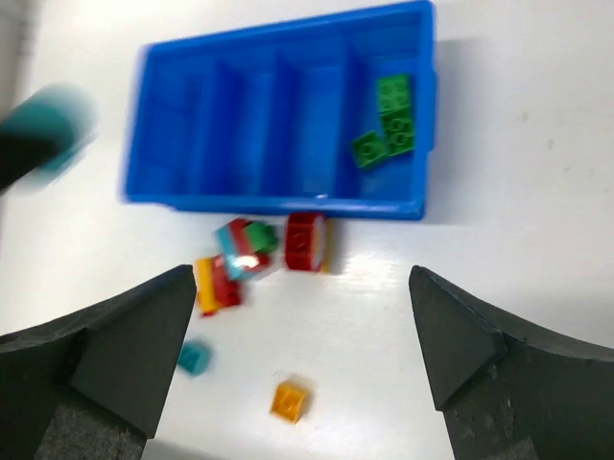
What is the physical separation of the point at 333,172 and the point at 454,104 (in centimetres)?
15.1

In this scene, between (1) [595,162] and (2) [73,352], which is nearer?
(2) [73,352]

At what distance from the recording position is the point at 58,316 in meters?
0.57

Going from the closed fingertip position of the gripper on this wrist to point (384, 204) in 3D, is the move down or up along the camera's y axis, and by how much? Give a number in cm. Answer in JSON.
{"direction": "up", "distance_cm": 3.9}

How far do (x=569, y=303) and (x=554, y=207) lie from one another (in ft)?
0.29

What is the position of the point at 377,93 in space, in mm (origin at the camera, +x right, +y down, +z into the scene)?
(70, -152, 427)

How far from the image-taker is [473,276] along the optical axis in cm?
37.1

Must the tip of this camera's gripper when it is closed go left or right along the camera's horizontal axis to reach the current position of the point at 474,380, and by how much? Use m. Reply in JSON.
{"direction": "right", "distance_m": 0.044}

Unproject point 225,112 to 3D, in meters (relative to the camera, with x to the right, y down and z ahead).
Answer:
(-0.113, -0.144, 0.473)

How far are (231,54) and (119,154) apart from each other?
0.25 metres

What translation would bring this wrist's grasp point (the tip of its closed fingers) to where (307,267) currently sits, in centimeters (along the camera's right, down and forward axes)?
(-0.2, 2.2, 23.2)

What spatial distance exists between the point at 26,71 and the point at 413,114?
71.3 centimetres

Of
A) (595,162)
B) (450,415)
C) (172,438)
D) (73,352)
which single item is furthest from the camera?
(172,438)

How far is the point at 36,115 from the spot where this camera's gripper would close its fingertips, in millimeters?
215

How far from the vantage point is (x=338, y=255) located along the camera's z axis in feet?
1.39

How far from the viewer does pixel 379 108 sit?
40.1 cm

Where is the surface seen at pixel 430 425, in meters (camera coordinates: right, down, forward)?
(0.113, 0.196, 0.367)

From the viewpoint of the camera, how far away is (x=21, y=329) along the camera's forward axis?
1.942 feet

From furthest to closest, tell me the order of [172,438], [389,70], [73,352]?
[172,438], [389,70], [73,352]

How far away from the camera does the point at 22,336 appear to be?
78mm

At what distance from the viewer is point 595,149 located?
349mm

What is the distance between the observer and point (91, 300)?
0.55 meters

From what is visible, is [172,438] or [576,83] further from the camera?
[172,438]

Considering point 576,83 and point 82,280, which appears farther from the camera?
point 82,280

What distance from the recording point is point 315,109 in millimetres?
454

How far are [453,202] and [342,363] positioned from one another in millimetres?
208

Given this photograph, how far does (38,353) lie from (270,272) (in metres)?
0.39
